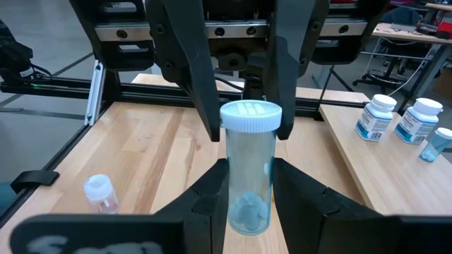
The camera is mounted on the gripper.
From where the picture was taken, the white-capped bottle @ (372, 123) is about 17.0 inches away.
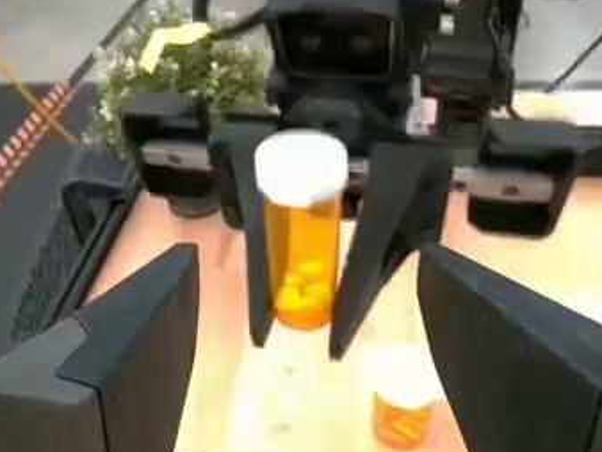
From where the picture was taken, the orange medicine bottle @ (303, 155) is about 6.4 inches away.
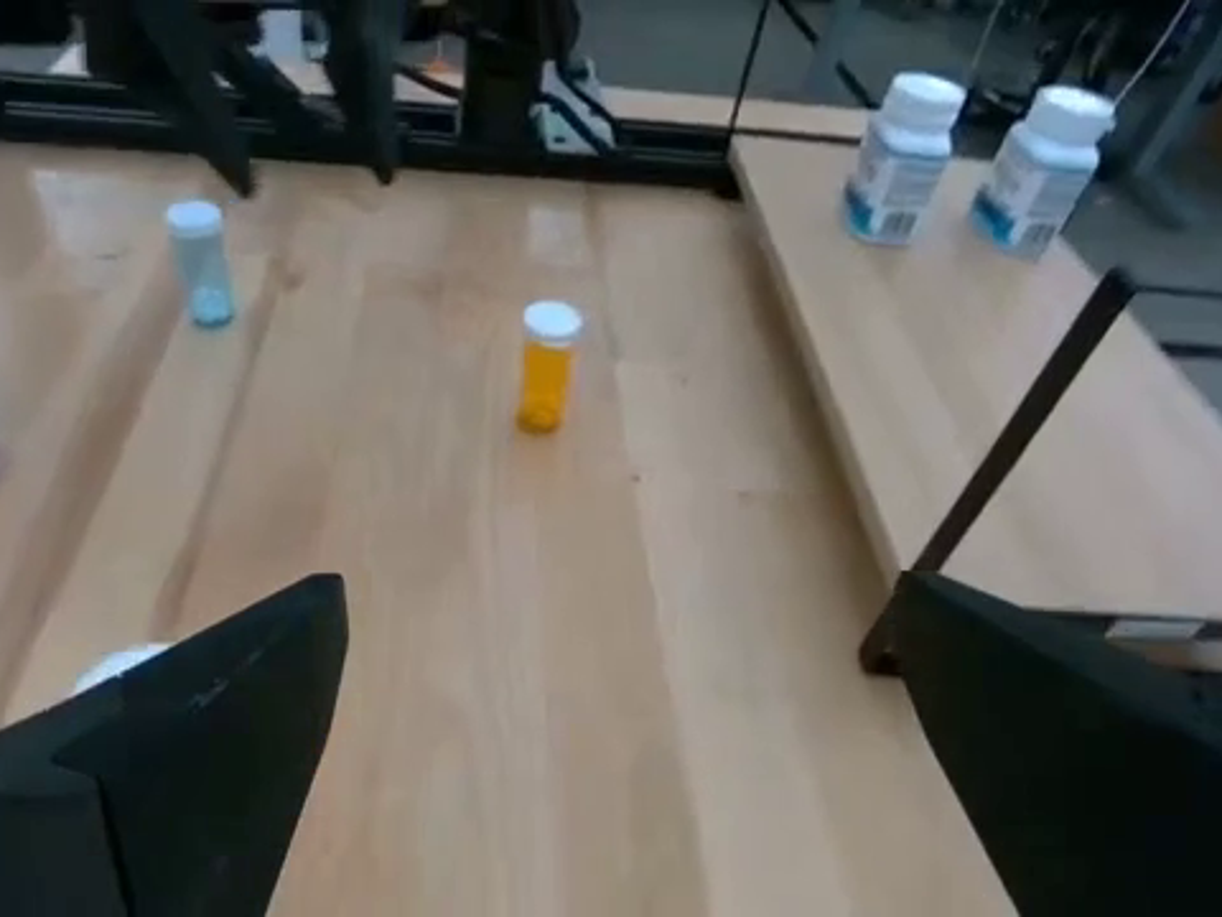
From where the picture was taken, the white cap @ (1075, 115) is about 17.5 inches away.
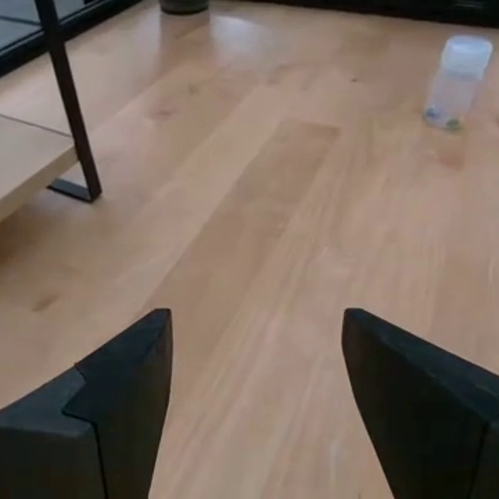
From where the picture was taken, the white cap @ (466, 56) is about 12.8 inches away.
